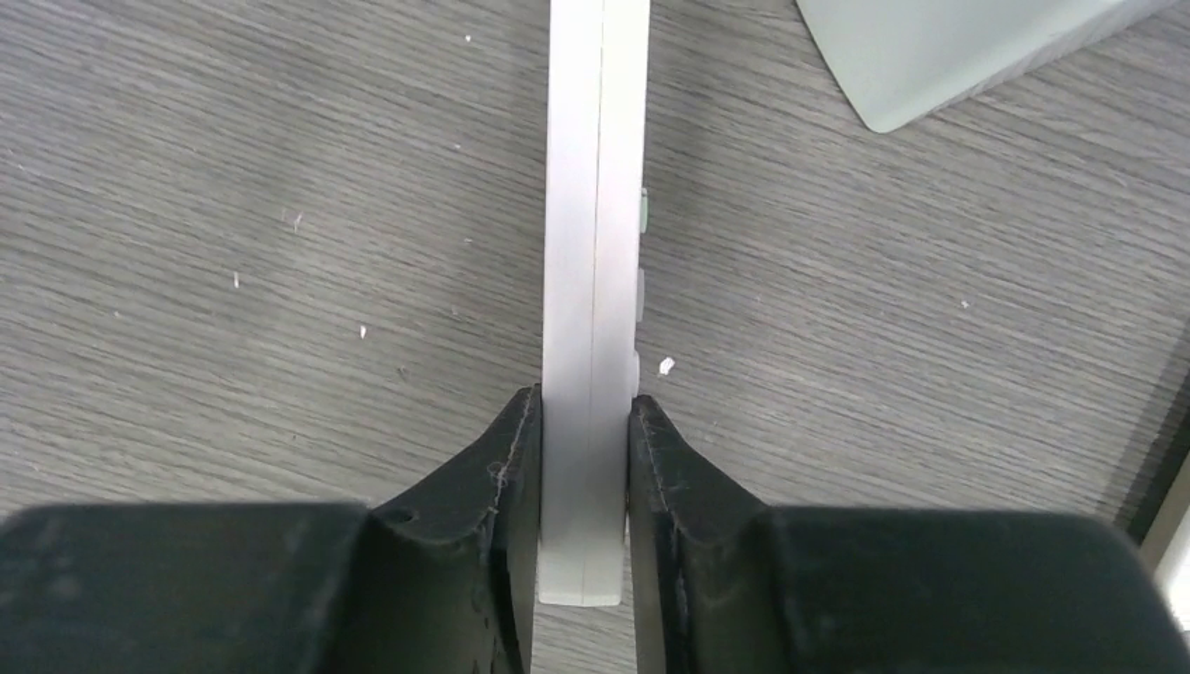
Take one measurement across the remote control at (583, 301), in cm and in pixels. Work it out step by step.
Actual size ≈ 1.9 cm
Opposite edges: (543, 301), (636, 303)
Size in pixels = √((636 - 543)² + (303 - 301)²) = 93 px
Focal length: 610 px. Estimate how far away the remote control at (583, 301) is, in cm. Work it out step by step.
Distance from the camera = focal length · actual size / size in pixels = 610 · 1.9 / 93 = 12.5 cm
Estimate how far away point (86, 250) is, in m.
0.155
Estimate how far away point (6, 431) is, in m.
0.162
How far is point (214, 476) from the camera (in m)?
0.165
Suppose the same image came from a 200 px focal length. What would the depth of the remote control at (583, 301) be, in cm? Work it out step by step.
Distance from the camera = focal length · actual size / size in pixels = 200 · 1.9 / 93 = 4.1 cm
